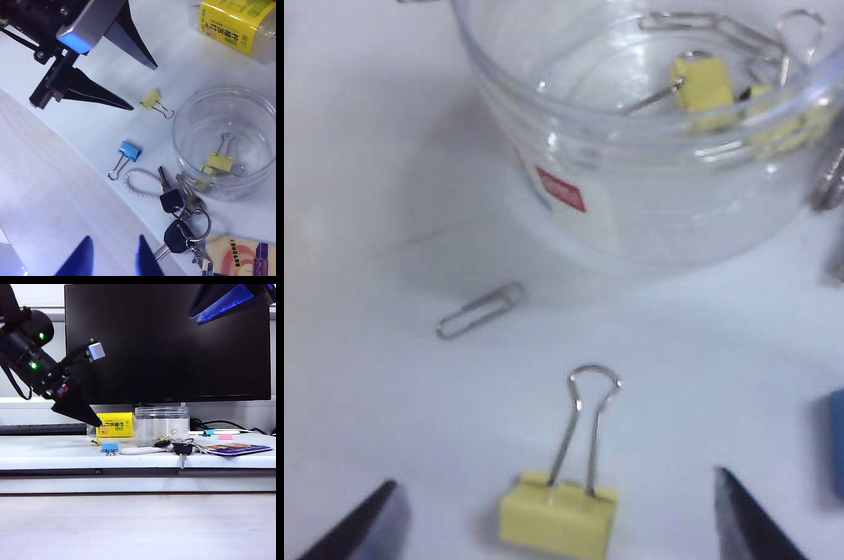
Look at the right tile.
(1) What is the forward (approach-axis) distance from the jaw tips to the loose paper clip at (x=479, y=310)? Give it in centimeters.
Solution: 7.4 cm
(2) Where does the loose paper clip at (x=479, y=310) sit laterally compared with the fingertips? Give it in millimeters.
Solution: 31 mm to the left
